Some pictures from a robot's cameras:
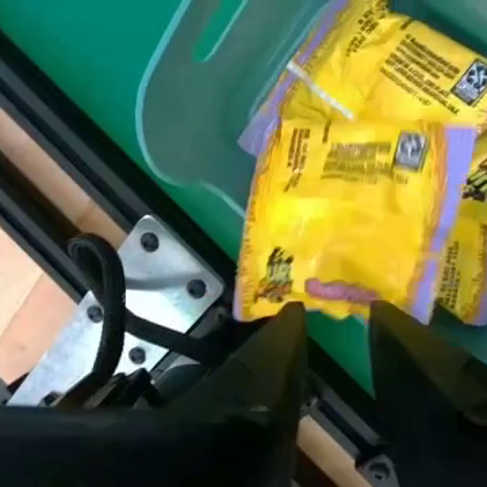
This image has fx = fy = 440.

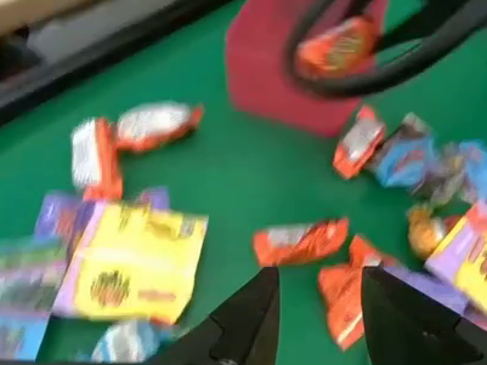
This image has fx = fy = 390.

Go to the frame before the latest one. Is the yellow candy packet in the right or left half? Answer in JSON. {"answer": "right"}
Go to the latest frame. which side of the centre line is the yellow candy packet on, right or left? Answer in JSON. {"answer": "left"}
